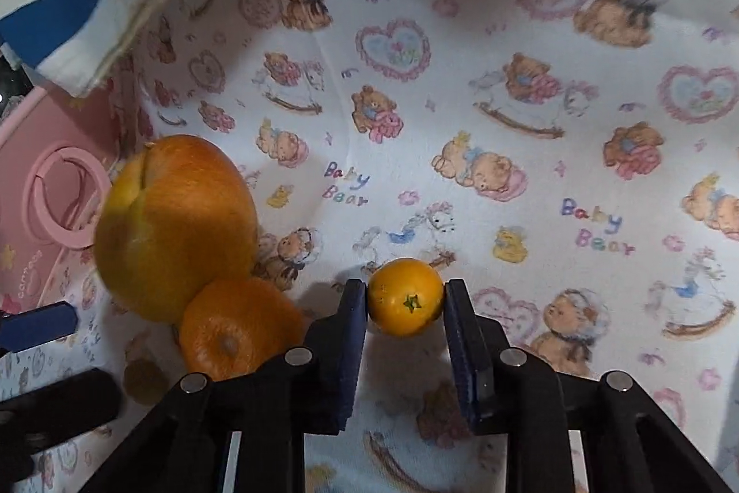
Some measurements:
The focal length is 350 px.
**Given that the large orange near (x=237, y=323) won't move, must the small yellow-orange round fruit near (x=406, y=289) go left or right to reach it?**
left

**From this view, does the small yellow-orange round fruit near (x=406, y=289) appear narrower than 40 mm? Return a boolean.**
True

